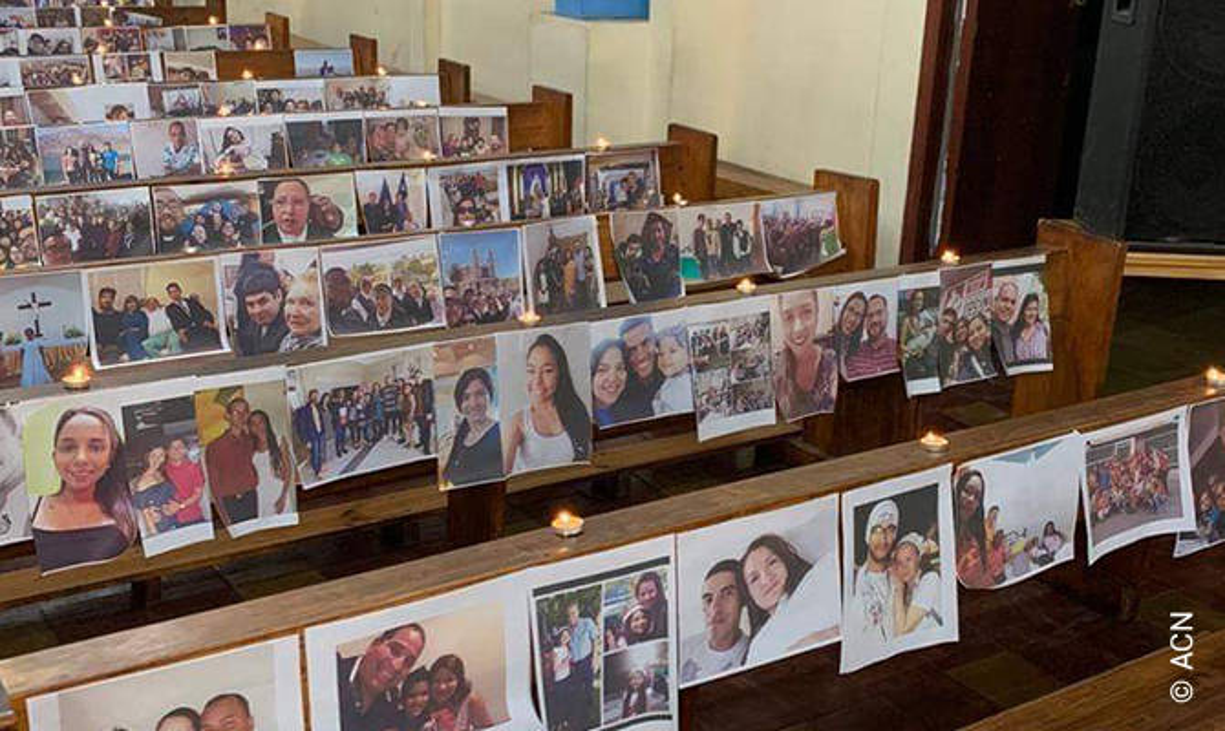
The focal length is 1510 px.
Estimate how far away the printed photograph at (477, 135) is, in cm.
733.2
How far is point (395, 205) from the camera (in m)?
5.965
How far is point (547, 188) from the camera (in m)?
6.352
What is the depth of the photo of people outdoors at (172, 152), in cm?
680.5
